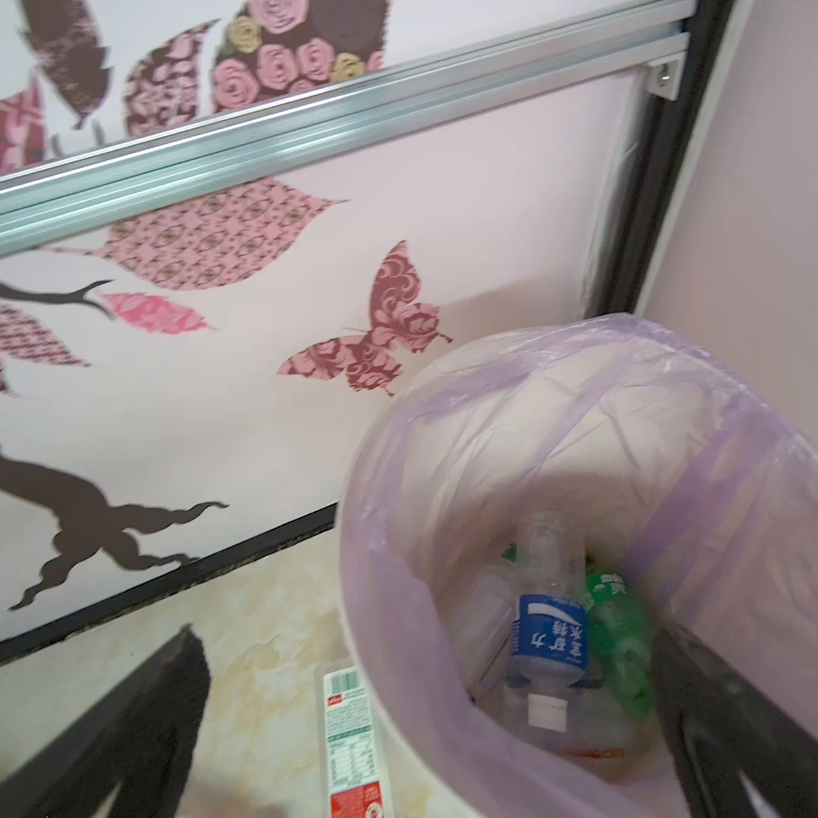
[request] Compared with 2.3 centimeters, is the blue label narrower?
[reply] No.
[request] Keeping the camera still, which direction would the green bottle have to move to be centred left-to-right in the image? Answer left or right.
[reply] Left.
